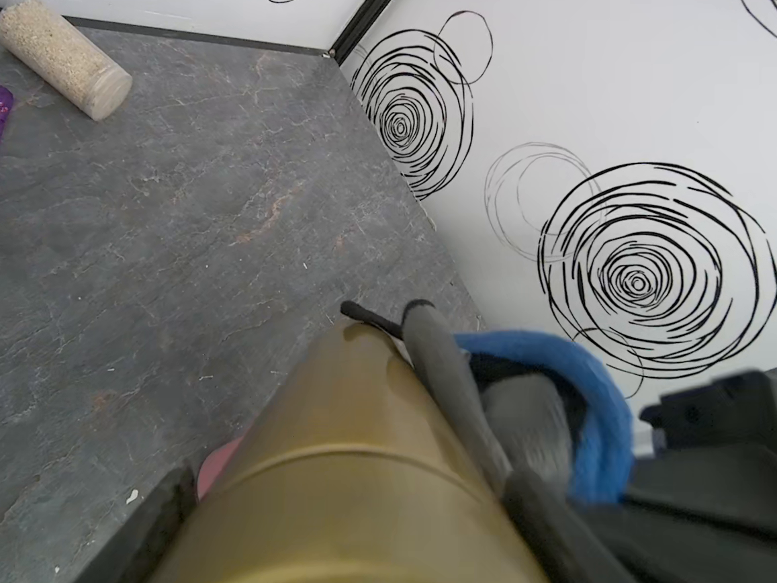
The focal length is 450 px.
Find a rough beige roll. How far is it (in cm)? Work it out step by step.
Pixel: (34, 31)
Edges: (44, 78), (81, 33)
Span in the image = √((81 − 44)² + (78 − 33)²) = 58 px
True span ≈ 6.2 cm
Distance = focal length × true span / span in the image = 450 × 6.2 / 58 = 48.1 cm
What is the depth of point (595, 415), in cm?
12.7
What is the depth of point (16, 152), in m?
0.462
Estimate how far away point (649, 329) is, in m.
0.723
